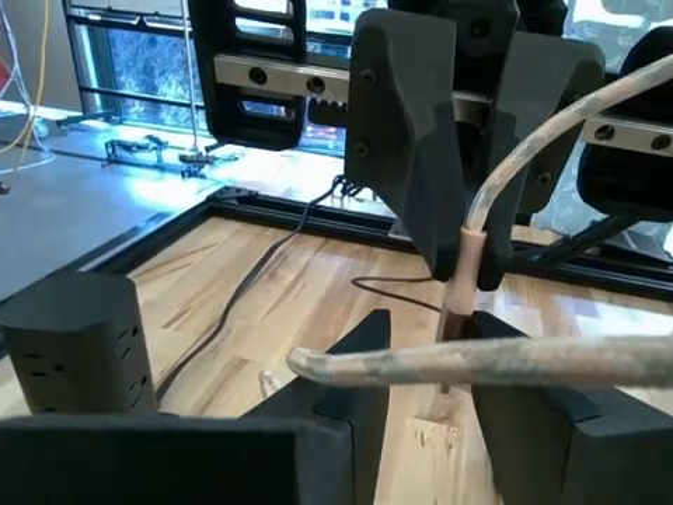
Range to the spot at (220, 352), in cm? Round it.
48 cm.
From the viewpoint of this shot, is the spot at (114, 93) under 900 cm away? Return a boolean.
True
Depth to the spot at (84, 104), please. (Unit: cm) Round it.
The spot at (84, 104) sits about 377 cm away.
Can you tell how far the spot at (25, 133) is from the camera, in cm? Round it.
Roughly 356 cm from the viewpoint.
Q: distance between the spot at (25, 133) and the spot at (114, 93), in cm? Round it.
Close to 67 cm.
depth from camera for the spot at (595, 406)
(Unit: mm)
Somewhere near 60 mm.
